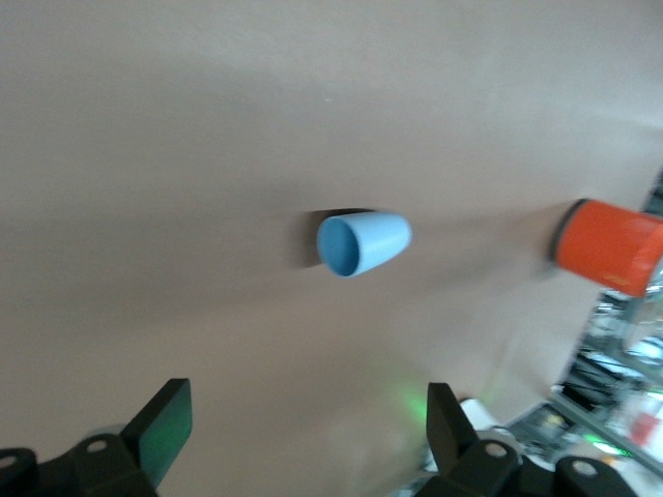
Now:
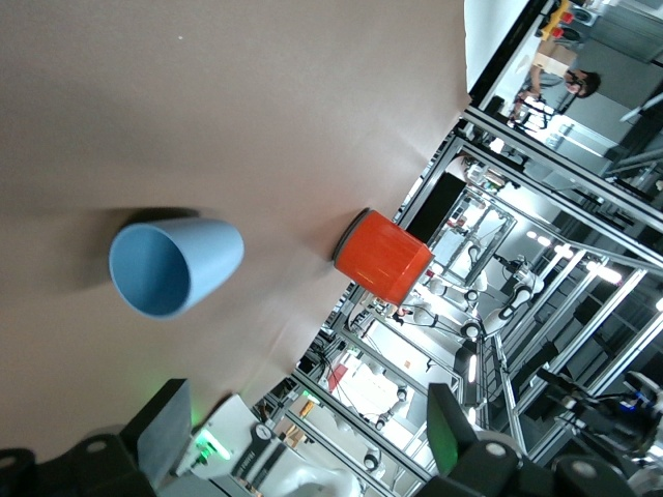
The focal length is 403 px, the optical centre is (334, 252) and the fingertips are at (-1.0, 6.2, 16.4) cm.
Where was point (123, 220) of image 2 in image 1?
[322, 217]
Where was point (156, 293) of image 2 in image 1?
[348, 263]
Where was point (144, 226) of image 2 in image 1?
[334, 217]
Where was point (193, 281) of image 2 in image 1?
[363, 252]
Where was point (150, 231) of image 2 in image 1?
[338, 221]
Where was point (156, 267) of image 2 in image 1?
[348, 247]
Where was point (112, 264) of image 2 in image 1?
[319, 248]
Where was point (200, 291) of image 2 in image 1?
[370, 260]
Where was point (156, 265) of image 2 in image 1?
[348, 246]
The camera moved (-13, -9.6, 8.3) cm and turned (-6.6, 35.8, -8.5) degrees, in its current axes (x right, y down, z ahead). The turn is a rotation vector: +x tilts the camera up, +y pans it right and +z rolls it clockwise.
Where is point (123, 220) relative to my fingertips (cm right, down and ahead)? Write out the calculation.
Same point in image 1: (322, 217)
Lens distortion: small
Without the rotation = (322, 217) rotated by (6.6, -35.8, 8.5) degrees = (34, 128)
Disparity in y = 128 − 220 = -92 px
Pixels from centre = 128 − 252 = -124 px
Depth = (focal length × move down − pixels from centre × move ahead) / disparity = (403 × (-9.6) − (-124) × 8.3) / (-92) = (-3868.8 − (-1029.2)) / (-92) = -2839.6 / (-92) = 30.9 cm
Right of the camera ≈ -16.3 cm
Down from the camera ≈ -2.6 cm
Offset = (right, down, depth) − fingertips = (-16.3, -2.6, 30.9) − (-1.0, 6.2, 16.4) = (-15.3, -8.8, 14.5) cm
Would closing now pinch that exact spot? no
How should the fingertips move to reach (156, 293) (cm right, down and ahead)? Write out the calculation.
Same point in image 1: (348, 263)
Lens distortion: small
Without the rotation = (348, 263) rotated by (6.6, -35.8, 8.5) degrees = (66, 193)
Disparity in y = 193 − 293 = -100 px
Pixels from centre = 193 − 252 = -59 px
Depth = (focal length × move down − pixels from centre × move ahead) / disparity = (403 × (-9.6) − (-59) × 8.3) / (-100) = (-3868.8 − (-489.7)) / (-100) = -3379.1 / (-100) = 33.8 cm
Right of the camera = (x − centre x) × depth / focal length = (156 − 334) × 33.8 / 403 = -14.9 cm
Down from the camera = (y − centre y) × depth / focal length = (293 − 252) × 33.8 / 403 = 3.4 cm
Offset = (right, down, depth) − fingertips = (-14.9, 3.4, 33.8) − (-1.0, 6.2, 16.4) = (-13.9, -2.8, 17.4) cm
Would closing now pinch that exact spot? no
